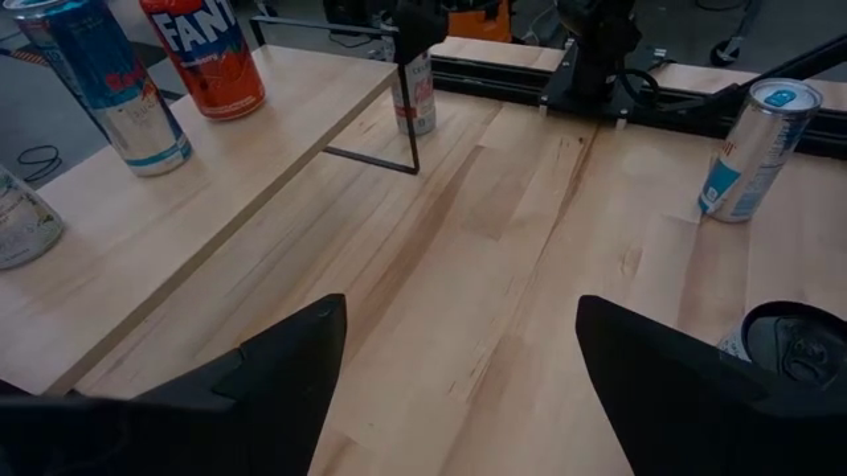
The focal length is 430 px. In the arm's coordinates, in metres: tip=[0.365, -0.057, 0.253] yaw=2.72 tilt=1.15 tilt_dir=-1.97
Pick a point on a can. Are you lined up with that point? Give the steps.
Can: pixel (781, 107)
Where the gripper would land if it went straight down: below the picture
Error right in the picture ≈ 0.283 m
Error up in the picture ≈ 0.269 m
Picture right, in the arm's axes = (cos(yaw), sin(yaw)) = (cos(2.72), sin(2.72)) = (-0.912, 0.409)
Picture up, in the arm's axes = (-sin(yaw), cos(yaw)) = (-0.409, -0.912)
Move = error right × picture right + error up × picture up = 0.283 × (-0.912, 0.409) + 0.269 × (-0.409, -0.912) = (-0.368, -0.130) m
Goal = tip + move = (0.365, -0.057) + (-0.368, -0.130) = (-0.003, -0.187) m
Length of the move = √((-0.368)² + (-0.130)²) = 0.390 m
Lined up (within 0.02 m)? 0.390 ≥ 0.02, so no
